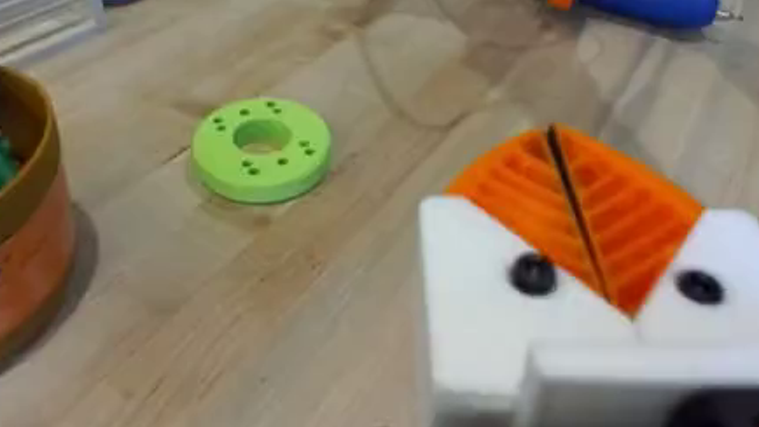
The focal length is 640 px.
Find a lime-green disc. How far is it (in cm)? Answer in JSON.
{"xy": [263, 135], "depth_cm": 43.0}
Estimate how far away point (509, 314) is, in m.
0.104
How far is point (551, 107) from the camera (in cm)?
49.7
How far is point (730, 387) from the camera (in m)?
0.083
